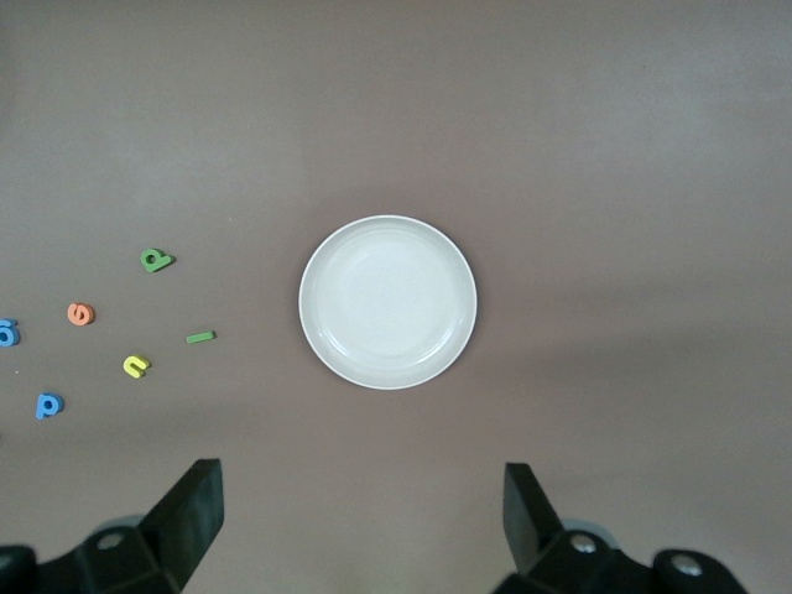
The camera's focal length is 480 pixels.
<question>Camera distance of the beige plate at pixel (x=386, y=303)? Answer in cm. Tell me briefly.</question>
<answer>The beige plate at pixel (x=386, y=303) lies at roughly 55.4 cm from the camera.</answer>
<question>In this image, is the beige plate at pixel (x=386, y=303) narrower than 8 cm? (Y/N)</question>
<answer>N</answer>
